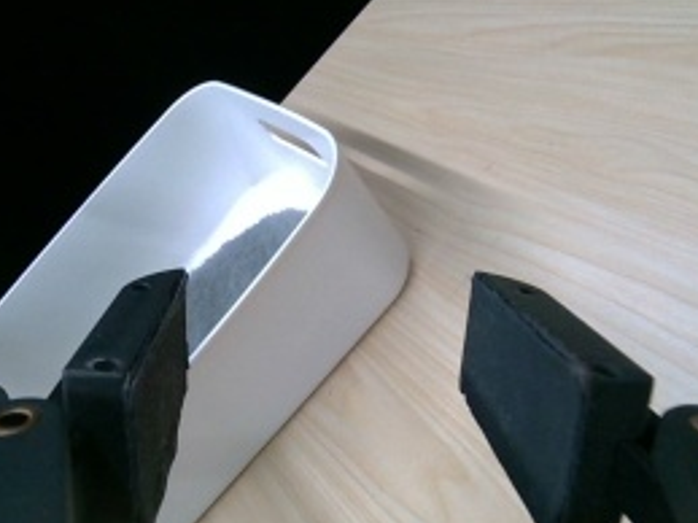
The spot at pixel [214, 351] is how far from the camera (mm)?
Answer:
251 millimeters.
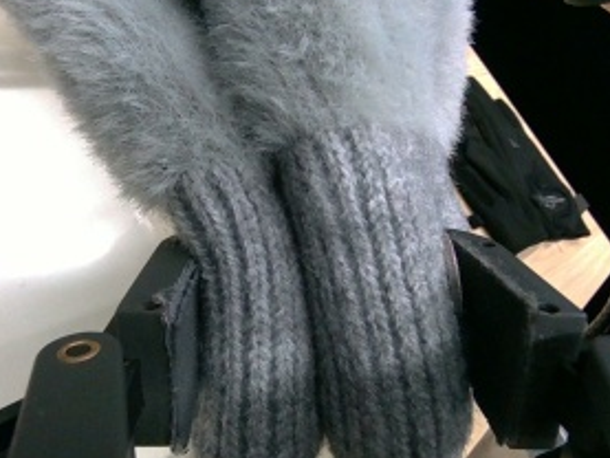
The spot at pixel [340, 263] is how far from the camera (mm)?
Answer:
80 millimeters.
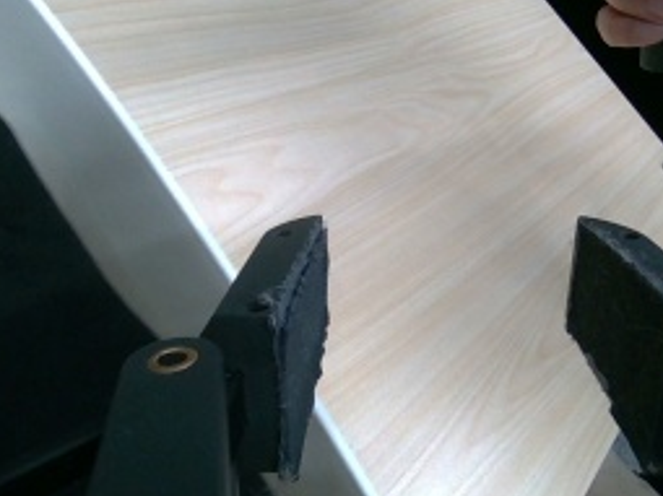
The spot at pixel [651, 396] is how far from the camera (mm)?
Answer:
71 millimeters.
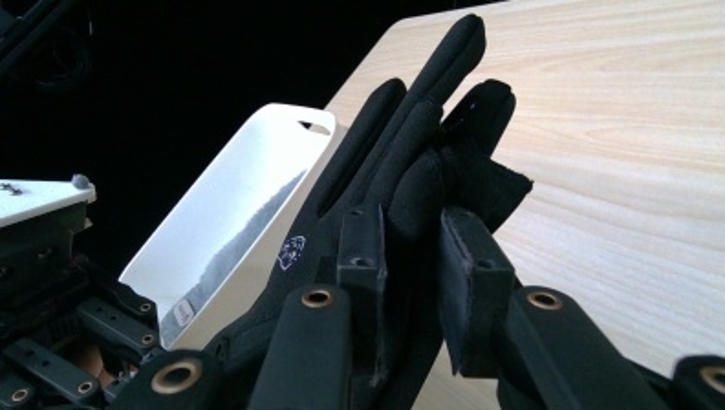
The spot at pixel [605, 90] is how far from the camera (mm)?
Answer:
310 millimeters.
